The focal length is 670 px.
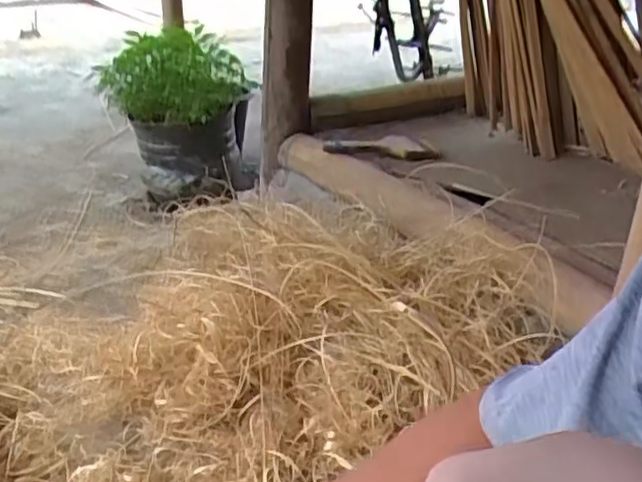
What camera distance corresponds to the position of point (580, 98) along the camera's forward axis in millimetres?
1316

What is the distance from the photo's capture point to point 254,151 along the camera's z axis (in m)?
1.90

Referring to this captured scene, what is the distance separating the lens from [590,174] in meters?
1.18

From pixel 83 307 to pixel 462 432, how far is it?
0.78 meters

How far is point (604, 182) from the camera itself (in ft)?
3.68

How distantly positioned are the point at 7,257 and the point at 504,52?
3.632ft

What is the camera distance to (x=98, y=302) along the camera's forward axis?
1058mm

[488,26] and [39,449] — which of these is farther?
[488,26]

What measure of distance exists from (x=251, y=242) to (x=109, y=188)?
0.79 m

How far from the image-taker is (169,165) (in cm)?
142.7

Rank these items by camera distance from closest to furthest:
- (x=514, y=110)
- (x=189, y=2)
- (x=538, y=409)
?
(x=538, y=409) → (x=514, y=110) → (x=189, y=2)

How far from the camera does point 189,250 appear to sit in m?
1.13

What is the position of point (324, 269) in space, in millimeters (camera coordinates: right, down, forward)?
(5, 38, 898)

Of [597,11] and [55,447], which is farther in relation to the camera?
[597,11]

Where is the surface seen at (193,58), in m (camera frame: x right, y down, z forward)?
(-0.283, -0.405, 1.477)

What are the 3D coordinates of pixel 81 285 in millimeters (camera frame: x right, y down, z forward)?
(-407, 76, 1132)

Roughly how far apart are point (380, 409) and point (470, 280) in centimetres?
20.9

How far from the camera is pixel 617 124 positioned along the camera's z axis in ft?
4.13

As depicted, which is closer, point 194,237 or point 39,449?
point 39,449

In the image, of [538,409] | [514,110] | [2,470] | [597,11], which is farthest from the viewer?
[514,110]

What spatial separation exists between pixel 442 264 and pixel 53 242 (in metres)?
0.84

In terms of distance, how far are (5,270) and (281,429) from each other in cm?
72.8

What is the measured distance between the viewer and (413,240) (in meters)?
0.99
